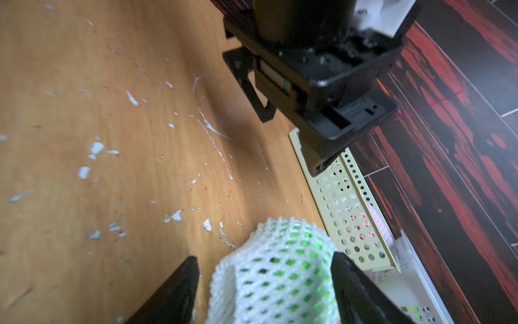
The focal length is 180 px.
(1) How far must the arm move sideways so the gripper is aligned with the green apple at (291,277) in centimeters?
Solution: 1.6 centimeters to the right
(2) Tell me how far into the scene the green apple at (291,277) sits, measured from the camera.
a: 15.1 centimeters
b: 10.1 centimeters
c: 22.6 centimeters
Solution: b
